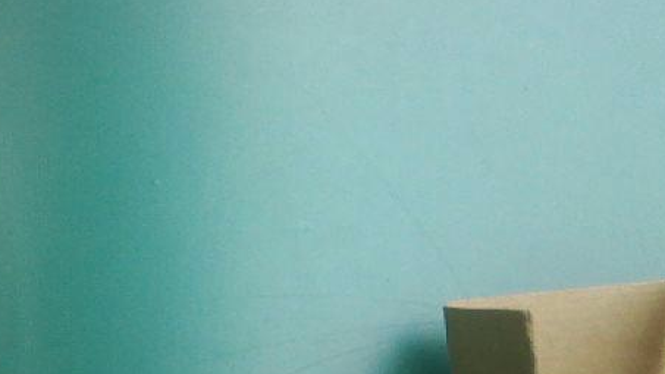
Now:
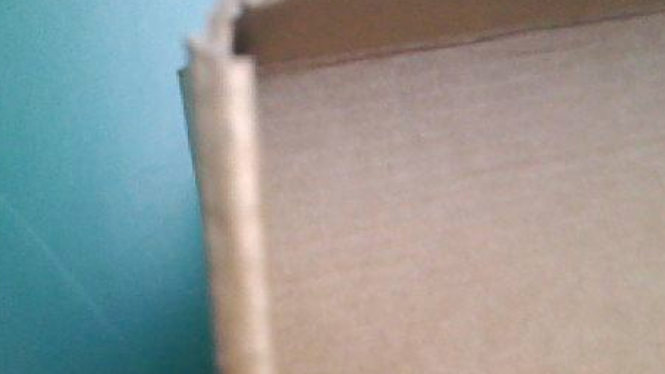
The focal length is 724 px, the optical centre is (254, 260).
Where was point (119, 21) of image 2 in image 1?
[462, 110]
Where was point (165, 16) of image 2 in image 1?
[486, 110]
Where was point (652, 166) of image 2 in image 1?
out of view
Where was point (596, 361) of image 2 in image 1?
out of view
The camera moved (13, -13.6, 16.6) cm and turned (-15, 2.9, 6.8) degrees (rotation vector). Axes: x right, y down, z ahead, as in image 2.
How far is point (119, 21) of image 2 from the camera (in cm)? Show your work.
Same point in image 1: (462, 110)
Lens distortion: small
Without the rotation = (462, 110) rotated by (15, -2.9, -6.8) degrees = (409, -125)
Shift in x = 409 − 119 = 290 px
Pixels from centre = 409 − 254 = 155 px
Depth = (focal length × move right − pixels from centre × move ahead) / shift = (724 × 13 − 155 × 16.6) / 290 = (9412 − 2573) / 290 = 6839 / 290 = 23.6 cm
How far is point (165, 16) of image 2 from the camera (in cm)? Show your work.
Same point in image 1: (486, 110)
Lens distortion: small
Without the rotation = (486, 110) rotated by (15, -2.9, -6.8) degrees = (434, -128)
Shift in x = 434 − 165 = 269 px
Pixels from centre = 434 − 254 = 180 px
Depth = (focal length × move right − pixels from centre × move ahead) / shift = (724 × 13 − 180 × 16.6) / 269 = (9412 − 2988) / 269 = 6424 / 269 = 23.9 cm
